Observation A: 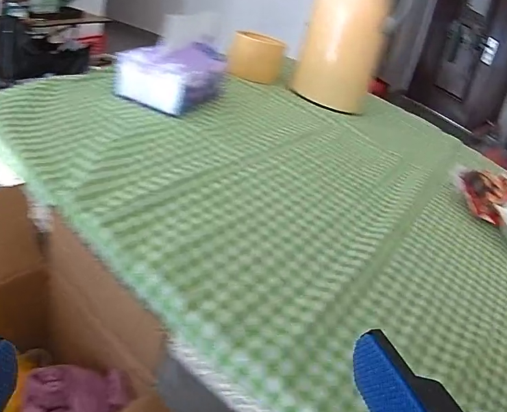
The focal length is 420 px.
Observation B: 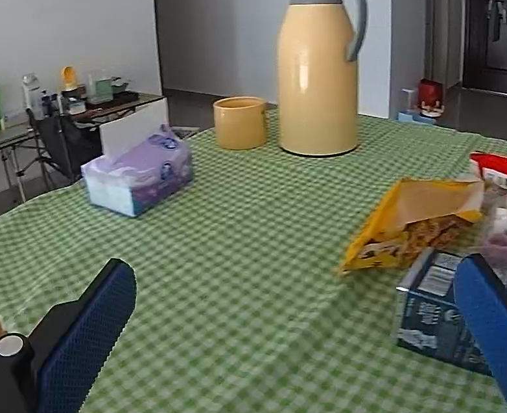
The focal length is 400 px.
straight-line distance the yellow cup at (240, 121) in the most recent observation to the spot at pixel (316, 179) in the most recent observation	19cm
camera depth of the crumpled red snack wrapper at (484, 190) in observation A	52cm
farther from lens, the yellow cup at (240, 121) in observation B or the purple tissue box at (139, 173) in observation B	The yellow cup
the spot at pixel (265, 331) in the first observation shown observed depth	26cm
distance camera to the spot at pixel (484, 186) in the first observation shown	52cm
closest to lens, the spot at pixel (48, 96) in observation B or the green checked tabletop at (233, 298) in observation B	The green checked tabletop at (233, 298) in observation B
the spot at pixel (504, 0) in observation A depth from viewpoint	374cm
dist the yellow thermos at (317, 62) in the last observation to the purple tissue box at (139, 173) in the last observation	31cm
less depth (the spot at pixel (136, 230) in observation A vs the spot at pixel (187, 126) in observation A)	The spot at pixel (136, 230) in observation A
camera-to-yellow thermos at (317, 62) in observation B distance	58cm
